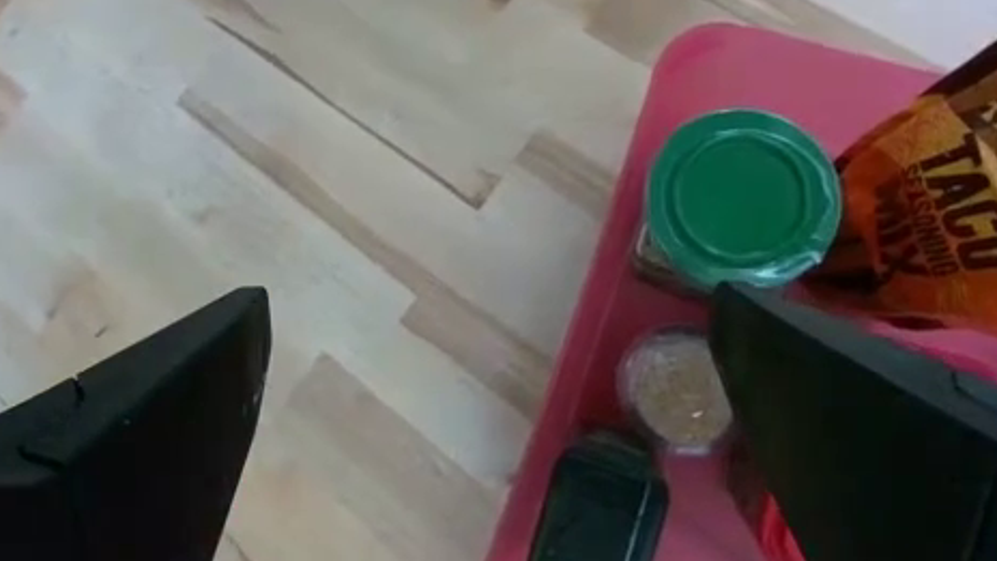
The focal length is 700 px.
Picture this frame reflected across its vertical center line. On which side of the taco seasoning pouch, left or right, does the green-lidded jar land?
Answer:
right
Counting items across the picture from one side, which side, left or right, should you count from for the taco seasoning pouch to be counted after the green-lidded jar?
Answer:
left
